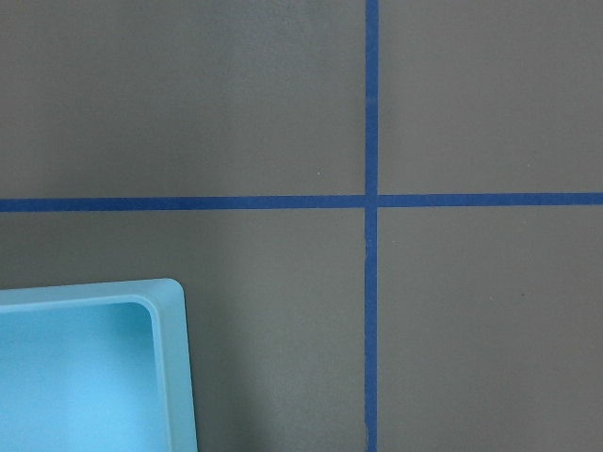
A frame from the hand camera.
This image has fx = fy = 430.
Give the 3D distance separating pixel (x=204, y=106) and pixel (x=510, y=275).
=> 27.9cm
Give me the depth of pixel (x=204, y=106).
=> 33.4cm
Depth reading at pixel (x=573, y=308)?
=> 36.0cm
Given 65cm, is pixel (x=8, y=146) nearer the camera than that? Return a boolean.
=> true
Pixel (x=186, y=117) — depth?
=> 33.4cm
camera to pixel (x=63, y=395) distance pls
=> 33.7cm
